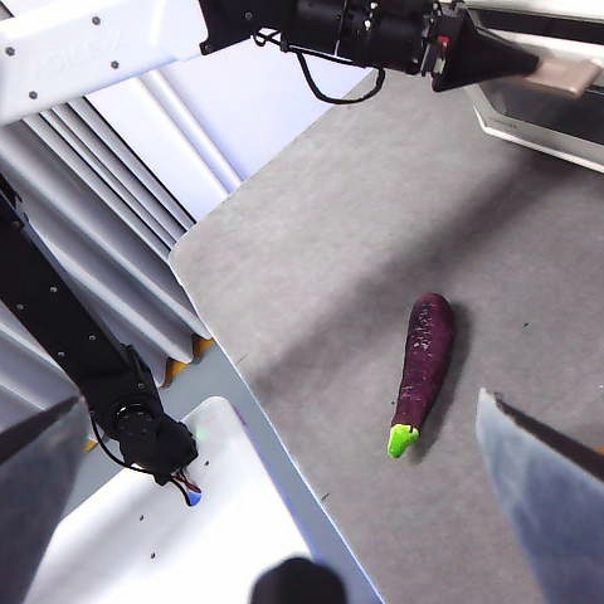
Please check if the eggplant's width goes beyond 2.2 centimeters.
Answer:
Yes
